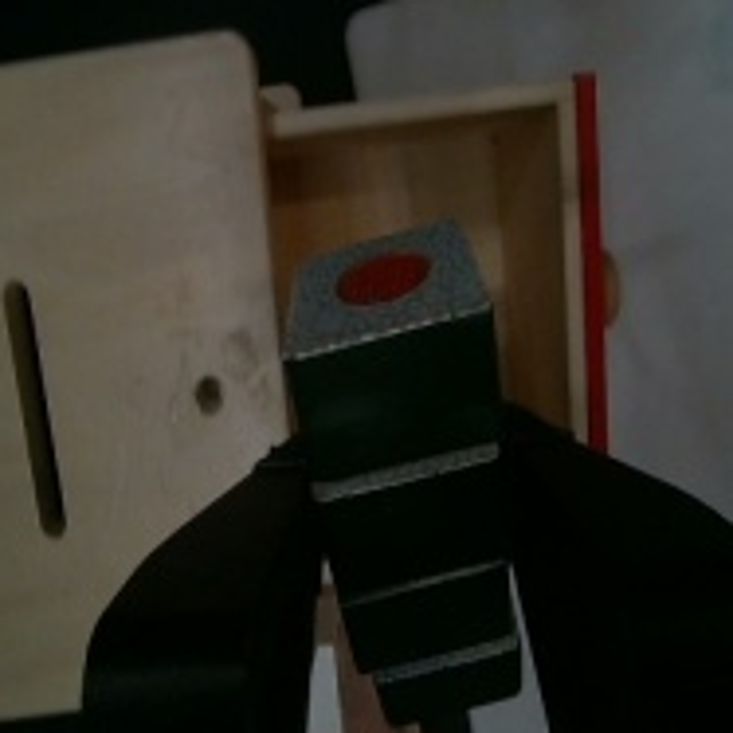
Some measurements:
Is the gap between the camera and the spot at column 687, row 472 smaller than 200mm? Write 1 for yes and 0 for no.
0
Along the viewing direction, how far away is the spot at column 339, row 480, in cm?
10.4cm.
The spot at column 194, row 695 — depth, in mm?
71mm.
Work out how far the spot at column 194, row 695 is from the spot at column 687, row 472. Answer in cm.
27.7cm.
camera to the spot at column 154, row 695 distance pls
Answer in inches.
2.8in.
